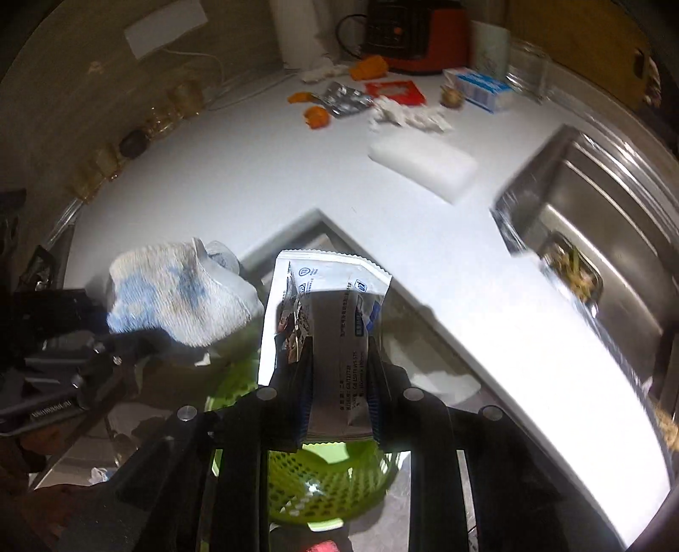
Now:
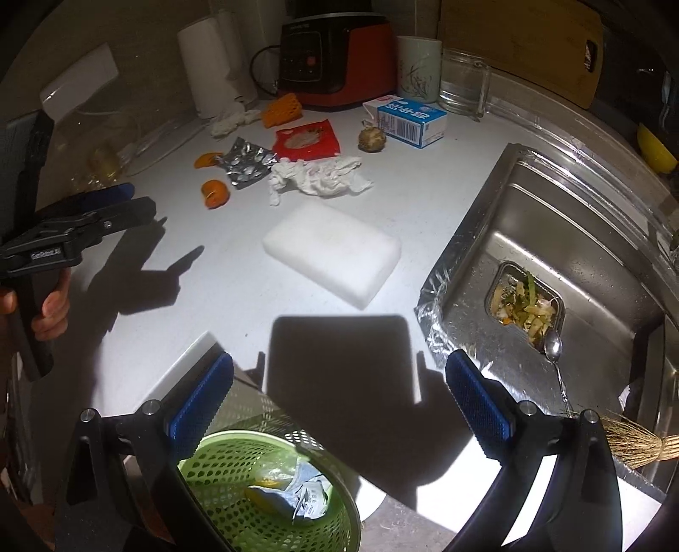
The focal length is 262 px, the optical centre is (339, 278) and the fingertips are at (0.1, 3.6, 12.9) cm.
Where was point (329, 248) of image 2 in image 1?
[429, 158]
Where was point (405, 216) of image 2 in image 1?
[482, 153]
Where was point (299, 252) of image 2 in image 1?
[405, 157]
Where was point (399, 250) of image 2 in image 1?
[479, 170]
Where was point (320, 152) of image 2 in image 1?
[408, 101]
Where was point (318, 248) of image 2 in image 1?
[420, 156]
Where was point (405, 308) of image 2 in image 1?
[485, 209]
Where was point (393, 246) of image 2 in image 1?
[476, 163]
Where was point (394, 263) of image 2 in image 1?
[476, 178]
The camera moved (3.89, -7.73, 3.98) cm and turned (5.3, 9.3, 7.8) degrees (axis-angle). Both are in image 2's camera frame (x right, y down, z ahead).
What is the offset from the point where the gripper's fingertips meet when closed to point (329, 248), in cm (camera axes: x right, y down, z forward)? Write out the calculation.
Match in image 1: (429, 158)
Lens distortion: too large to triangulate
Depth by eye ~ 19.0 cm
Right of the camera = (x - centre x) * depth / focal length = (329 - 339) * 19.0 / 262 = -0.7 cm
Down from the camera = (y - centre y) * depth / focal length = (248 - 278) * 19.0 / 262 = -2.2 cm
Offset = (right, down, depth) - fingertips = (-0.7, -2.2, 19.0) - (0.1, 3.6, 12.9) = (-0.8, -5.8, 6.1) cm
If I closed now, would that point be between the fingertips? no
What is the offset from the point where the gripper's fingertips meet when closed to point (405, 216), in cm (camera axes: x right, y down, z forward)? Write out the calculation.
Match in image 1: (482, 153)
Lens distortion: too large to triangulate
Depth by eye ~ 23.1 cm
Right of the camera ~ 6.1 cm
Down from the camera ~ -5.7 cm
Offset = (right, down, depth) - fingertips = (6.1, -5.7, 23.1) - (0.1, 3.6, 12.9) = (6.0, -9.3, 10.2) cm
If I closed now, would that point be between the fingertips? no
